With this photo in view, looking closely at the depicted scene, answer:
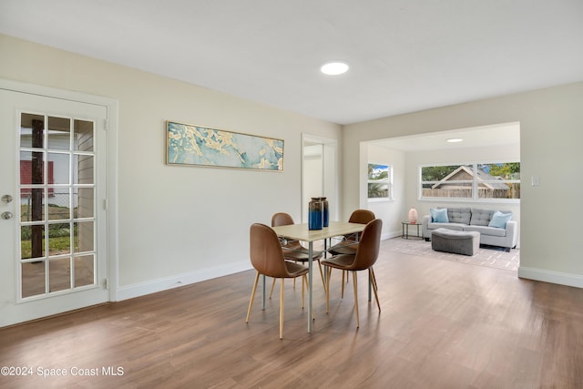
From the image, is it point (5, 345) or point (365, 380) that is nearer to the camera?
point (365, 380)

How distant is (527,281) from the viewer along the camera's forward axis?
3.55 meters

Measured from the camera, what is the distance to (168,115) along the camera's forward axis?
325 centimetres

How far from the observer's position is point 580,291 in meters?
3.20

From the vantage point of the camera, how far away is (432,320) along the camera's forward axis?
252cm

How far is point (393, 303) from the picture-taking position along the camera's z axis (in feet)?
9.49

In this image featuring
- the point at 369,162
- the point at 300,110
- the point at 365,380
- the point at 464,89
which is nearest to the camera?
the point at 365,380

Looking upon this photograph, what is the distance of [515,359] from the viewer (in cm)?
193

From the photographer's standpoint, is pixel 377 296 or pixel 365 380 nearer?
pixel 365 380

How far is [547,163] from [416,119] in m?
1.74

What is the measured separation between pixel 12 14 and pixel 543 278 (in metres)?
5.75

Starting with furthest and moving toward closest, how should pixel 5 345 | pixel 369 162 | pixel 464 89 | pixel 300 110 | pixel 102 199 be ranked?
pixel 369 162
pixel 300 110
pixel 464 89
pixel 102 199
pixel 5 345

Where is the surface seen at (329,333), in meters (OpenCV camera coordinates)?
(0.30, 1.10, 2.29)

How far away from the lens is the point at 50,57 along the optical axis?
99.7 inches

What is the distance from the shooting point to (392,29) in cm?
221

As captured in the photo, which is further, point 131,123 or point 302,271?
point 131,123

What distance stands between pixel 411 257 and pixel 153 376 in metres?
4.33

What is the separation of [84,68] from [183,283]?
241cm

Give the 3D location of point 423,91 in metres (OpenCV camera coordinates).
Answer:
(1.63, -1.28, 3.60)

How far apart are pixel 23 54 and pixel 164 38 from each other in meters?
1.19

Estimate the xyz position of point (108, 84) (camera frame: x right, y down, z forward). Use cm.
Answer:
(-178, -108, 284)

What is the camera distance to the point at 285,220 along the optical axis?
11.1 feet

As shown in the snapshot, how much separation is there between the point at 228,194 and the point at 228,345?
6.73 feet
